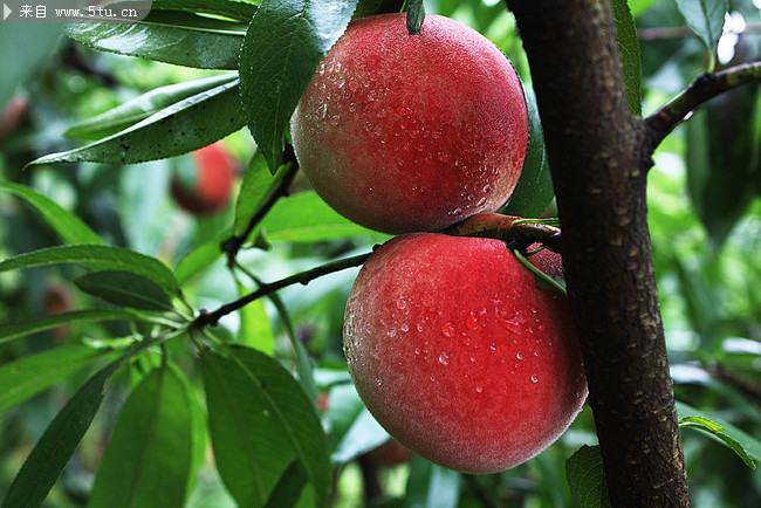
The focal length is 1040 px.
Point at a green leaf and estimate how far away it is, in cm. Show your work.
Position in the image: (165, 131)
Edge pixels: (27, 164), (240, 108)
Size in the image = √((240 - 27)² + (164 - 108)²) = 220 px
Real size ≈ 7.2 cm
Distance = focal length × real size / size in the image = 1040 × 7.2 / 220 = 34.0 cm
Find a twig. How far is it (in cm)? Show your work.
Position in the image: (278, 286)
Edge pixels: (193, 323), (369, 253)
Size in the image = √((369 - 193)² + (323 - 253)²) = 189 px
Real size ≈ 6.2 cm
Distance = focal length × real size / size in the image = 1040 × 6.2 / 189 = 34.1 cm
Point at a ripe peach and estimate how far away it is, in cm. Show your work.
Position in the image: (463, 352)
Edge pixels: (369, 259), (552, 441)
Size in the image = √((552 - 369)² + (441 - 259)²) = 258 px
Real size ≈ 7.1 cm
Distance = focal length × real size / size in the image = 1040 × 7.1 / 258 = 28.6 cm
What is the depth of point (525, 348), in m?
0.284
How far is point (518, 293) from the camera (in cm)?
28.7
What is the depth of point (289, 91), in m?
0.288
